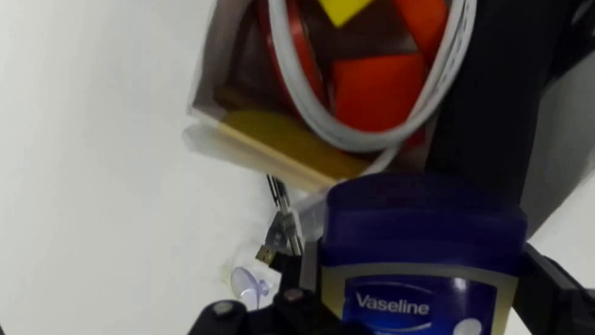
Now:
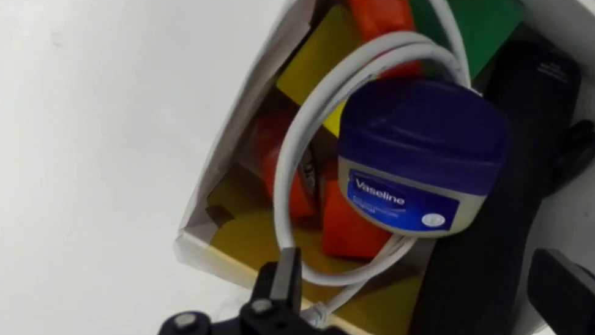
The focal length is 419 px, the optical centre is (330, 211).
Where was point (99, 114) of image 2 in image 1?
[91, 43]
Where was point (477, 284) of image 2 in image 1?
[510, 137]
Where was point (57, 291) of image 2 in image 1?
[66, 253]
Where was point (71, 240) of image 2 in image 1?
[75, 193]
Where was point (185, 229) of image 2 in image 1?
[193, 105]
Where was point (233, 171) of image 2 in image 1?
[236, 83]
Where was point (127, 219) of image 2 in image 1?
[130, 161]
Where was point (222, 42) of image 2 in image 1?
out of view
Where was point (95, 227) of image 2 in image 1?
[99, 174]
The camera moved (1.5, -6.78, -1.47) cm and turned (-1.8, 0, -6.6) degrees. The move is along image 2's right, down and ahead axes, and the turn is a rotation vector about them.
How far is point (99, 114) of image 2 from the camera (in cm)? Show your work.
Same point in image 1: (91, 43)
Lens distortion: small
With the camera's turn undone = (91, 43) rotated by (1.8, 0, 6.6) degrees = (110, 1)
Shift in y = 1 - 114 = -113 px
Pixels from centre = 1 - 211 = -210 px
Depth = (focal length * move down - pixels from centre * move ahead) / shift = (419 * (-6.78) - (-210) * (-1.47)) / (-113) = (-2840.82 - 308.7) / (-113) = -3149.52 / (-113) = 27.9 cm
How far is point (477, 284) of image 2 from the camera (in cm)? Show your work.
Same point in image 1: (510, 137)
Lens distortion: small
With the camera's turn undone = (510, 137) rotated by (1.8, 0, 6.6) degrees = (519, 145)
Shift in y = 145 - 284 = -139 px
Pixels from centre = 145 - 211 = -66 px
Depth = (focal length * move down - pixels from centre * move ahead) / shift = (419 * (-6.78) - (-66) * (-1.47)) / (-139) = (-2840.82 - 97.02) / (-139) = -2937.84 / (-139) = 21.1 cm
